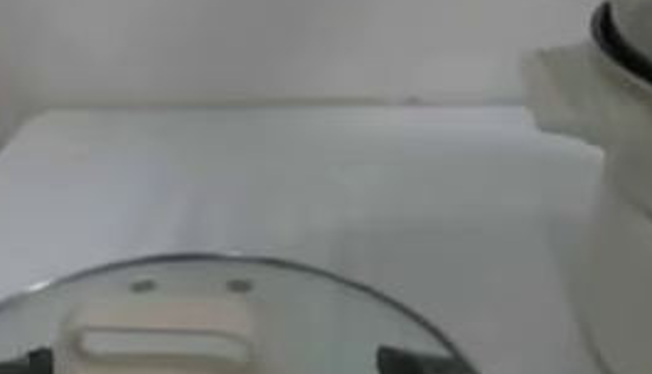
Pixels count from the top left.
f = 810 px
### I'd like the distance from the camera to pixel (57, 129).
0.658 m

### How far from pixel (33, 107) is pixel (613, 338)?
0.524 m

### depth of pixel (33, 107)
0.702 m

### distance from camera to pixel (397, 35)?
0.672 m

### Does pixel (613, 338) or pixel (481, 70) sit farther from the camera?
Pixel (481, 70)

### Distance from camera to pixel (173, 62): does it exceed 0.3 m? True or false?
True

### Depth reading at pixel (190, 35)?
0.674 m

